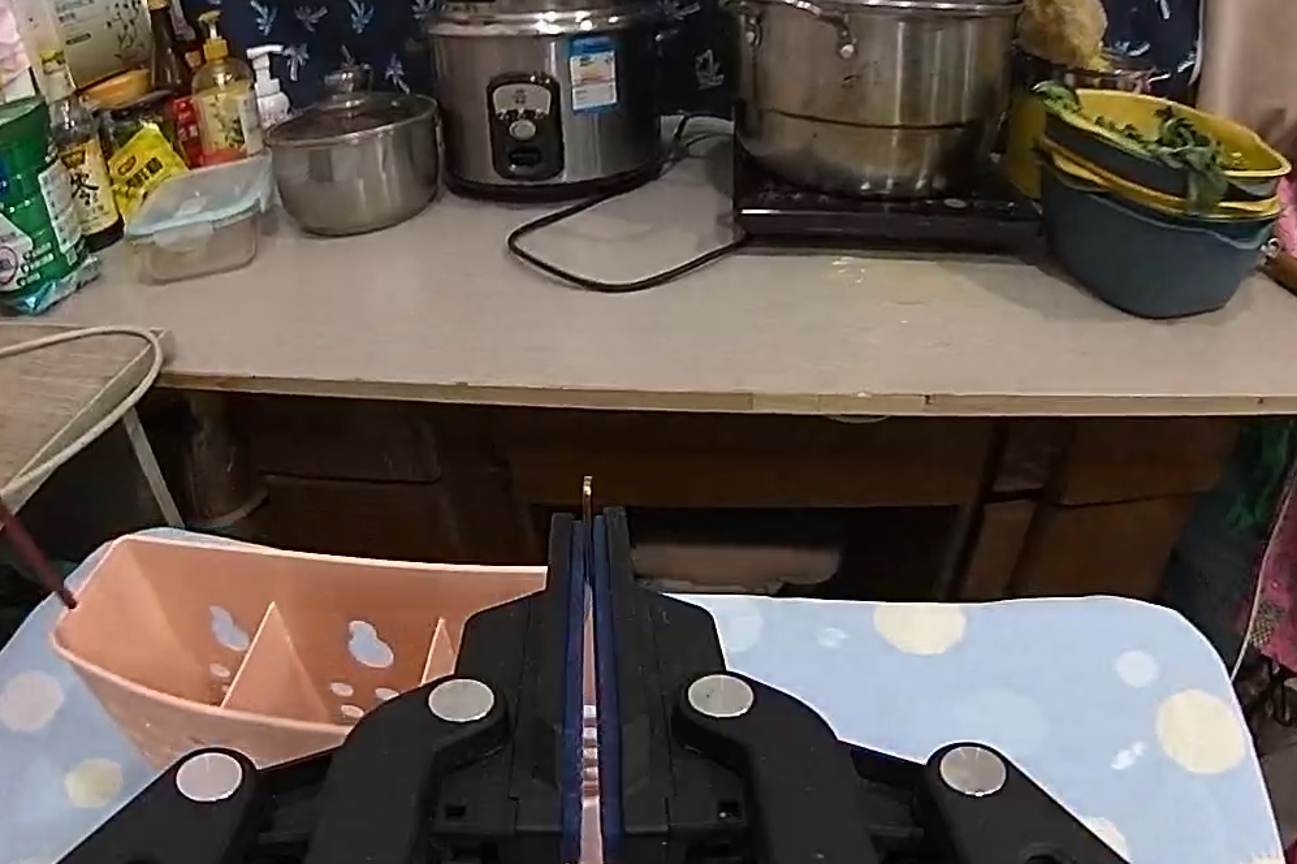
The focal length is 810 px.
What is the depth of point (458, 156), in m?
0.823
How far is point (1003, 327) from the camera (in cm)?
55.8
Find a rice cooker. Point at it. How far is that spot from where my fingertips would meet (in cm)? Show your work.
Where the fingertips would meet: at (596, 563), depth: about 12.9 cm
Rice cooker: at (544, 27), depth: about 72.4 cm
Forward = object depth - fingertip depth = 72.4 - 12.9 = 59.5 cm
Right of the fingertips: about -4.4 cm
Down from the fingertips: about -33.2 cm
Total distance = sqrt(forward^2 + right^2 + down^2) = sqrt(59.5^2 + (-4.4)^2 + (-33.2)^2) = 68.3 cm
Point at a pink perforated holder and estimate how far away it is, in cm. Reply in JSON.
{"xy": [255, 649], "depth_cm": 24.1}
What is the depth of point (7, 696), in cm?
33.9
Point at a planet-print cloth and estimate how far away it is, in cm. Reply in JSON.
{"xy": [1107, 696], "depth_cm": 30.2}
